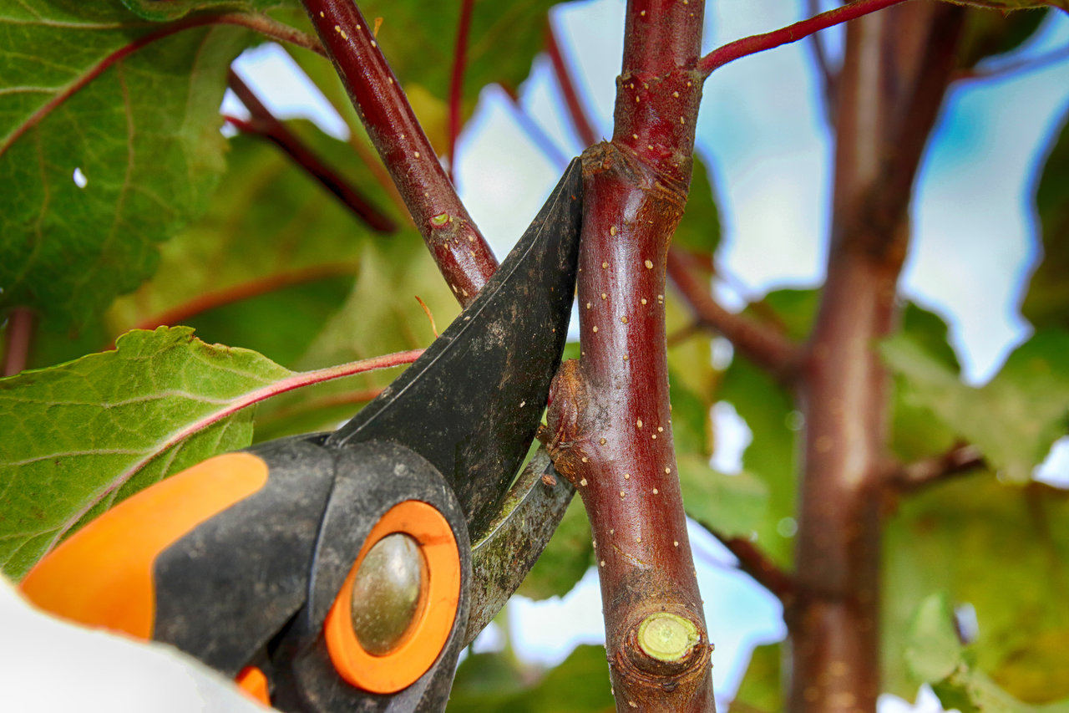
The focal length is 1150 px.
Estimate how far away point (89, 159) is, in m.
0.317
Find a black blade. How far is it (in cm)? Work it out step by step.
Pixel: (488, 365)
Edge pixels: (436, 465), (580, 170)
Size in the image = sqrt((580 - 436)^2 + (465 - 170)^2) = 328 px
True size ≈ 6.4 cm
Distance = focal length * true size / size in the image = 1150 * 6.4 / 328 = 22.4 cm
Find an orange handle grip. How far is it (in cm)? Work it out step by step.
Pixel: (136, 545)
Edge pixels: (53, 611), (254, 455)
Size in the image = sqrt((254 - 53)^2 + (611 - 455)^2) = 254 px
True size ≈ 4.0 cm
Distance = focal length * true size / size in the image = 1150 * 4.0 / 254 = 18.1 cm
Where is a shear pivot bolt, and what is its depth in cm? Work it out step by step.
Pixel: (388, 593)
Edge pixels: (373, 655), (402, 533)
Size in the image = sqrt((402 - 373)^2 + (655 - 533)^2) = 125 px
True size ≈ 2.1 cm
Distance = focal length * true size / size in the image = 1150 * 2.1 / 125 = 19.3 cm
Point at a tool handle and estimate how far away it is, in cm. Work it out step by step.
Pixel: (199, 555)
Edge pixels: (53, 613), (325, 503)
Size in the image = sqrt((325 - 53)^2 + (613 - 503)^2) = 293 px
True size ≈ 4.6 cm
Distance = focal length * true size / size in the image = 1150 * 4.6 / 293 = 18.1 cm
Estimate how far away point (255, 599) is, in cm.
18.1
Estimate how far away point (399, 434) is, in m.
0.211
